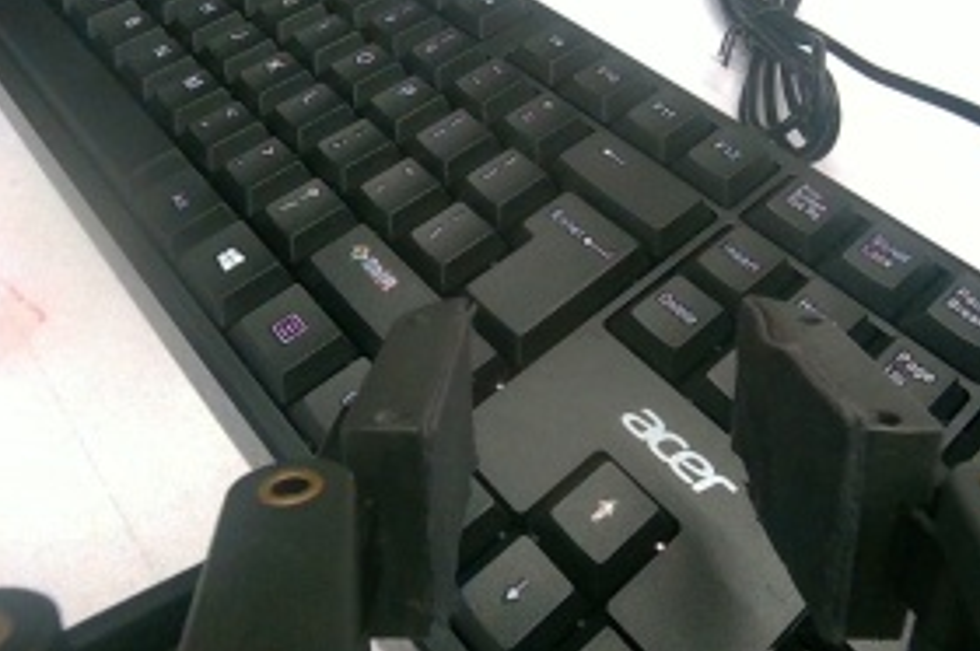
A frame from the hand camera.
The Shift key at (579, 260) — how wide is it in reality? approx. 0.8 in
